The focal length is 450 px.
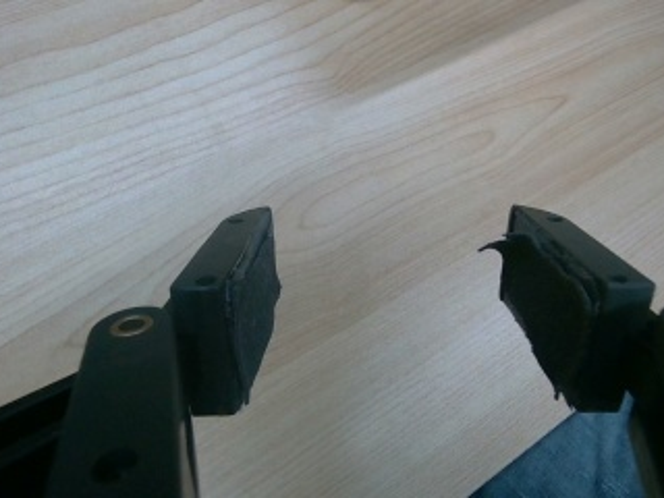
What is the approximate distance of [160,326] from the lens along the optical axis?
75mm

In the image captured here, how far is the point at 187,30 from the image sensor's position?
202mm

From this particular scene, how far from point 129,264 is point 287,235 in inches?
2.41

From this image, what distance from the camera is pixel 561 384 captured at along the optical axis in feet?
0.27

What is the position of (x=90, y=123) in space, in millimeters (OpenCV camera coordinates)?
(-97, -51, 187)

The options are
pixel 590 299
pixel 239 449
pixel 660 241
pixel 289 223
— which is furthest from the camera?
pixel 660 241

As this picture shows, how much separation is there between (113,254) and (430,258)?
12.8 cm

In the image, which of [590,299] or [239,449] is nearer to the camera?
[590,299]

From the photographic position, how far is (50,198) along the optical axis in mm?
179

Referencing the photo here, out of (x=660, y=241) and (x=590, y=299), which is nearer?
(x=590, y=299)

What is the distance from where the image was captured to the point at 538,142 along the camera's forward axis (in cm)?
21.6

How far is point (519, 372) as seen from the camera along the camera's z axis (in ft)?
0.62

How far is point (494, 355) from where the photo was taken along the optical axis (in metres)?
0.19

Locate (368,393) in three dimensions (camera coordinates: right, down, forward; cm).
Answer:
(1.5, 5.8, 18.0)

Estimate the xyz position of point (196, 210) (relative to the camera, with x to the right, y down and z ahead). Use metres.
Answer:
(-0.054, -0.015, 0.185)

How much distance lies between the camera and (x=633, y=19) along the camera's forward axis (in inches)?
9.53

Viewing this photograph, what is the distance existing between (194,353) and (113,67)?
0.16m

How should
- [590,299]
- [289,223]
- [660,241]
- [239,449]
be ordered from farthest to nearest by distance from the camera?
[660,241] > [289,223] > [239,449] > [590,299]

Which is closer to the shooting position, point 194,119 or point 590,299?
point 590,299

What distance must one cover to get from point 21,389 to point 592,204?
0.25 m

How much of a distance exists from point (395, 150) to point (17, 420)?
17.0 centimetres

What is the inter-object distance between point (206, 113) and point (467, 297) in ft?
0.45

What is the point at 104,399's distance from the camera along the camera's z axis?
6.1cm
